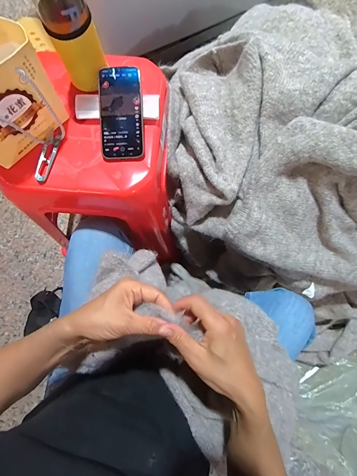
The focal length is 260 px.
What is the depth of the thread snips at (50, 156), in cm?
47.4
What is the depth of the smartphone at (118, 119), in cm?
47.6
